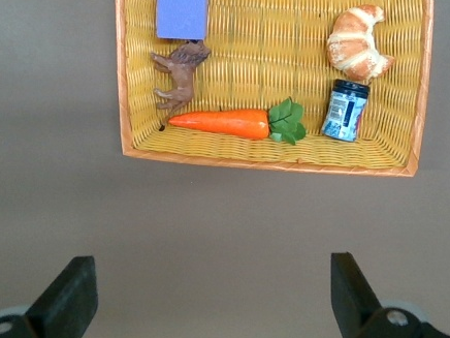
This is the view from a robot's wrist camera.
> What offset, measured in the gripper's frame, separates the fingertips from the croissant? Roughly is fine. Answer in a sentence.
Using the gripper's own axes, the move from the fingertips to the croissant is 16 cm to the right, 9 cm up and 36 cm forward.
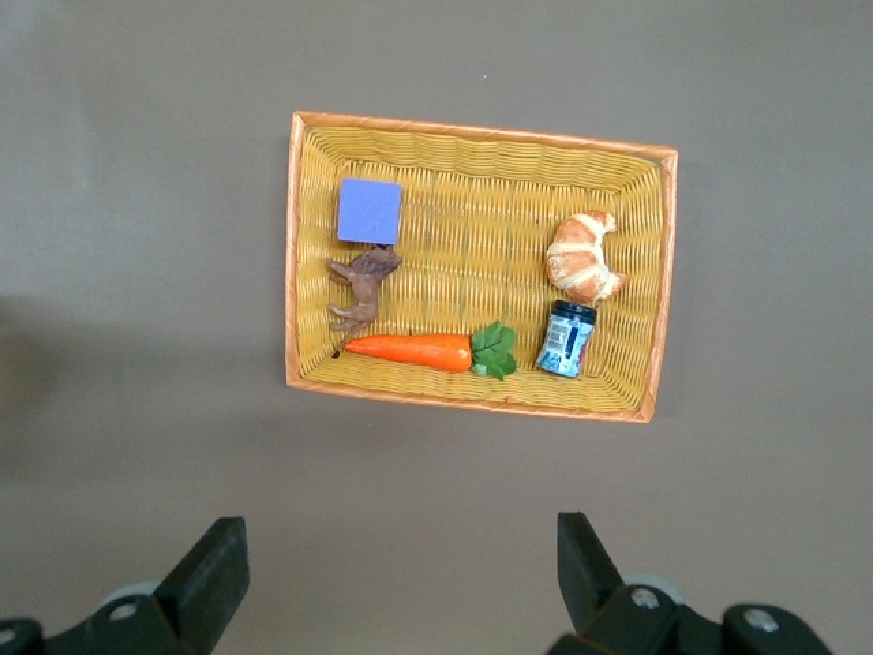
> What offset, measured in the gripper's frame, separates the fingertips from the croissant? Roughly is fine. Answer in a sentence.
Using the gripper's own axes, the move from the fingertips to the croissant is 16 cm to the right, 7 cm up and 40 cm forward.
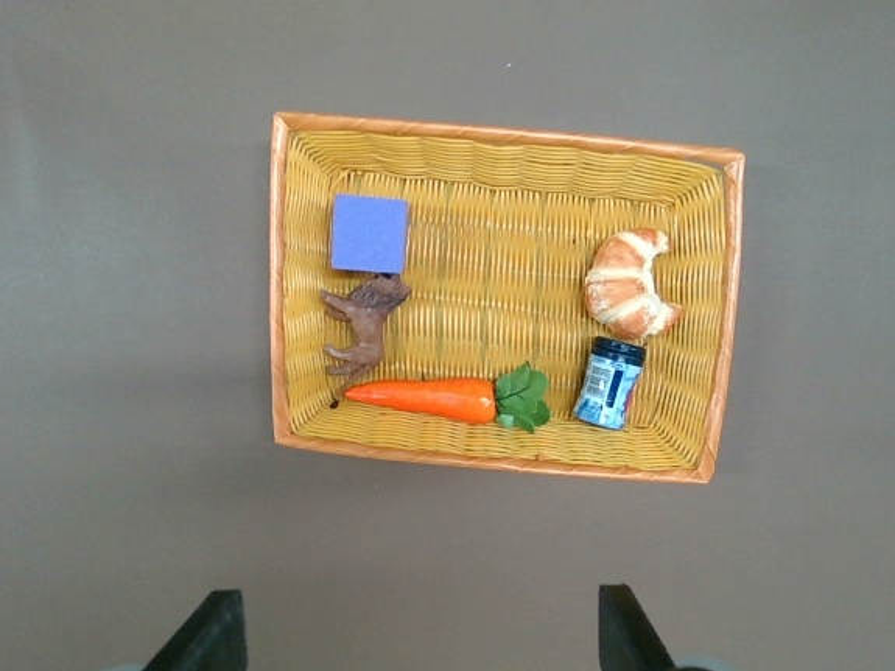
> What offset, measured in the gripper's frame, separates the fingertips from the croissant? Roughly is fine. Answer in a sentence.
Using the gripper's own axes, the move from the fingertips to the croissant is 15 cm to the right, 8 cm up and 37 cm forward.
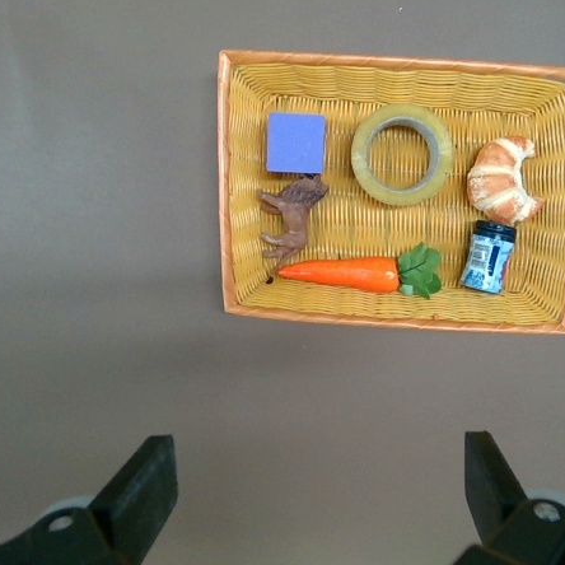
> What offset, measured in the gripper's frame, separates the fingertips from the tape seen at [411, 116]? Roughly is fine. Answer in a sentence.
Using the gripper's own axes, the move from the fingertips to the tape is 8 cm to the right, 17 cm up and 39 cm forward.
